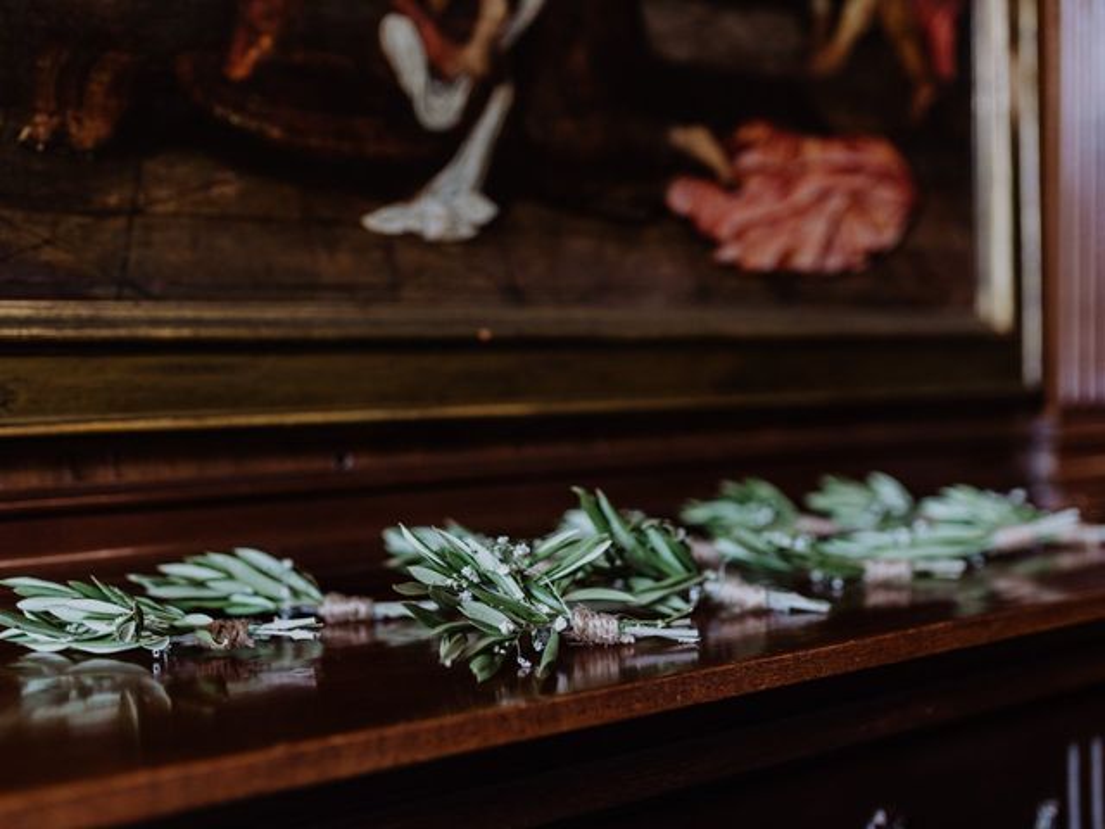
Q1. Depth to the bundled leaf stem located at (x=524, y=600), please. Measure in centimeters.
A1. about 59 cm

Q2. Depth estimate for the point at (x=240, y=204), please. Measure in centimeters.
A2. about 72 cm

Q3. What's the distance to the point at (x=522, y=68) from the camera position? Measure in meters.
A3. about 0.80 m

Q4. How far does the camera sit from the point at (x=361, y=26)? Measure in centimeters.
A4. about 75 cm

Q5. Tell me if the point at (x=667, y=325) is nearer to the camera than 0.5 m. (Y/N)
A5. N

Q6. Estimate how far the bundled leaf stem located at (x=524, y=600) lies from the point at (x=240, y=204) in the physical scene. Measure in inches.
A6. about 9 in

